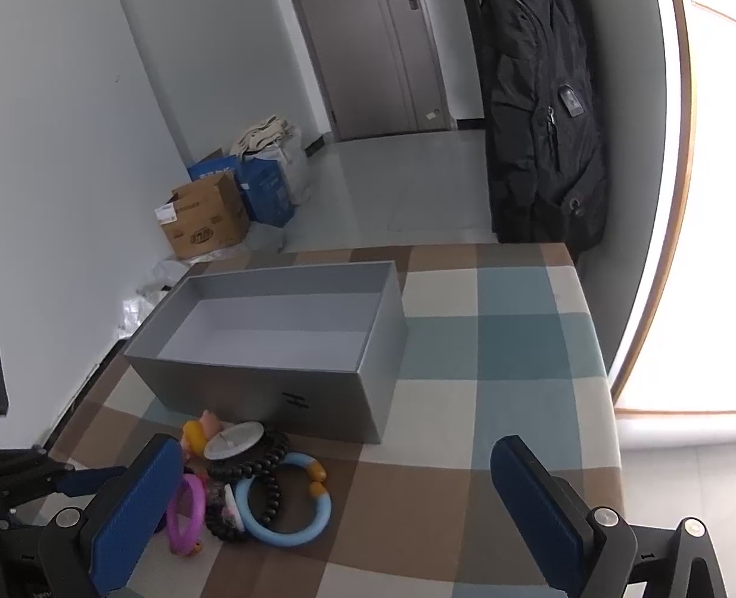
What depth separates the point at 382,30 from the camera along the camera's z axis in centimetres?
192.5

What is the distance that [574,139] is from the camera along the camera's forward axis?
36.8 centimetres

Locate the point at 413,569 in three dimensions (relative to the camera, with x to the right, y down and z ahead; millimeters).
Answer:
(25, 127, 139)

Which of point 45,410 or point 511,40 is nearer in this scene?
point 511,40

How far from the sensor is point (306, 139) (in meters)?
2.29

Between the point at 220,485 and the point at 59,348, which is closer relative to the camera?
the point at 220,485

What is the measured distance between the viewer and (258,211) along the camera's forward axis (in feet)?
4.43

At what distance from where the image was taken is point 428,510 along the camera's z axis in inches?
6.44

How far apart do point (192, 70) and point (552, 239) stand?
159.8 cm

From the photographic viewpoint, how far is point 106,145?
0.91 metres

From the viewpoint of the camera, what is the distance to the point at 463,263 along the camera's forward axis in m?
0.33

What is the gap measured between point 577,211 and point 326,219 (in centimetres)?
119.2

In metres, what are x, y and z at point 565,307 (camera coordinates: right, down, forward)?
(0.153, 0.004, 0.255)

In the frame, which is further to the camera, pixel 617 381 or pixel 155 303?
pixel 155 303

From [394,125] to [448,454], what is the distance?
254.3cm

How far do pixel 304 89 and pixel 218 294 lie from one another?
8.037 ft

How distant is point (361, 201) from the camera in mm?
1561

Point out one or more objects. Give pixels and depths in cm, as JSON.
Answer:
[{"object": "dark backpack", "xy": [544, 113], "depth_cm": 35.9}]
